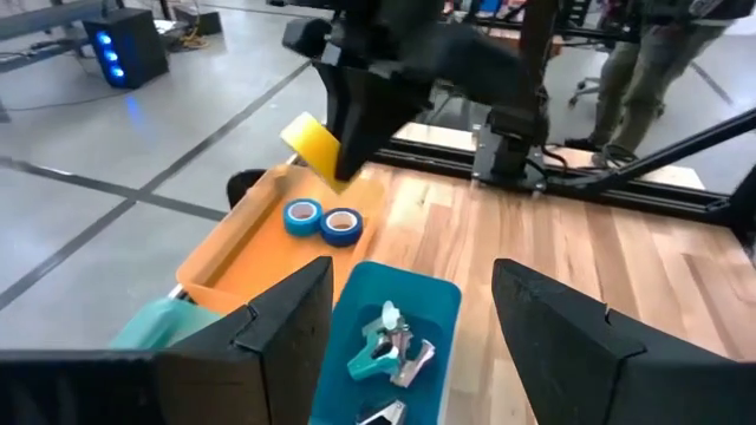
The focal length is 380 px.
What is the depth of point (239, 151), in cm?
236.3
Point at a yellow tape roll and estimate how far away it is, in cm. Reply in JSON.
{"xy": [305, 135], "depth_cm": 25.3}
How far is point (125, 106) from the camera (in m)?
2.771
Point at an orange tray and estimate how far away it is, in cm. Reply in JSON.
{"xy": [251, 254], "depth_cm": 54.4}
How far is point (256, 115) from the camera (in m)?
2.734
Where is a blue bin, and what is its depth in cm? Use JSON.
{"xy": [427, 296], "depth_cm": 45.5}
